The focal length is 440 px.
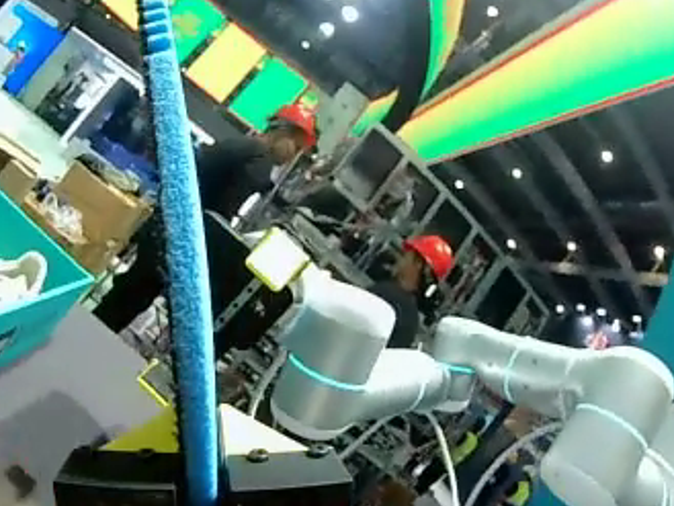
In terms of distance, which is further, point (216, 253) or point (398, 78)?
point (398, 78)

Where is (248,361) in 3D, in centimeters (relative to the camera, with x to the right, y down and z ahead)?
(-48.5, 61.9, 237.7)

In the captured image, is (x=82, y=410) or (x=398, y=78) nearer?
(x=82, y=410)

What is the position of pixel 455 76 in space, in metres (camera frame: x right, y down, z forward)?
(1.873, -2.524, 5.894)

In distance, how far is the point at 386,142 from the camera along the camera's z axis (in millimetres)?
2467

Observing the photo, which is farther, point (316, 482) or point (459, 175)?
point (459, 175)

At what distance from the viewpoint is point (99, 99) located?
588.3 cm

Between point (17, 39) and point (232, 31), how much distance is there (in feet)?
12.195

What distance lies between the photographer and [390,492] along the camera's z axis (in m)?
2.784

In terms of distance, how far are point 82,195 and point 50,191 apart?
256mm

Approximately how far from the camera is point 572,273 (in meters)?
7.256

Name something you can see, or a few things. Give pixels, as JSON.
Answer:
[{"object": "insole", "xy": [181, 377]}]

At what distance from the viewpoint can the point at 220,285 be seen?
304 millimetres

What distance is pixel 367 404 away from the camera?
19.60 inches

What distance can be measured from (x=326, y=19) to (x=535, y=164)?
3920 mm

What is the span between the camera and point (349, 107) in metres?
7.051

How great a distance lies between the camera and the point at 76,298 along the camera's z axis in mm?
584

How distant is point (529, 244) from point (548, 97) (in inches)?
151.92
